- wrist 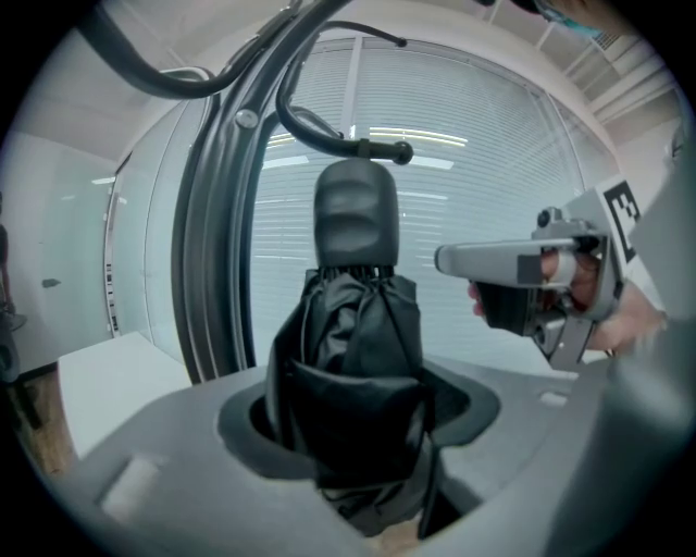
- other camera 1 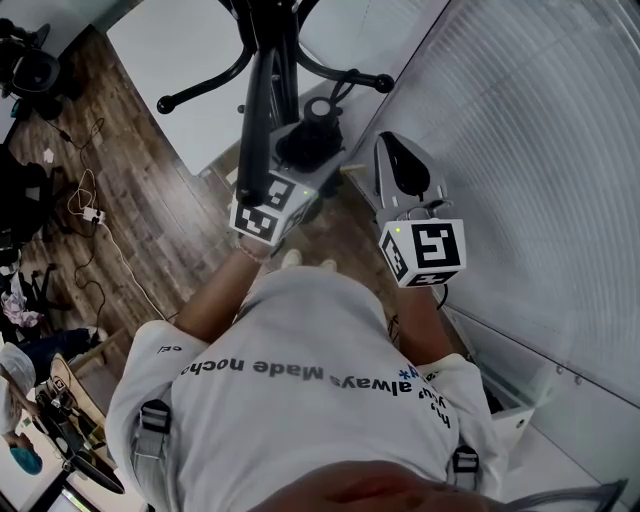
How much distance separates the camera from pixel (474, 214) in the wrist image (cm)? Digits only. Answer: 42.9
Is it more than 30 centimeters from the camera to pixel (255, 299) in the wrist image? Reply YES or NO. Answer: YES
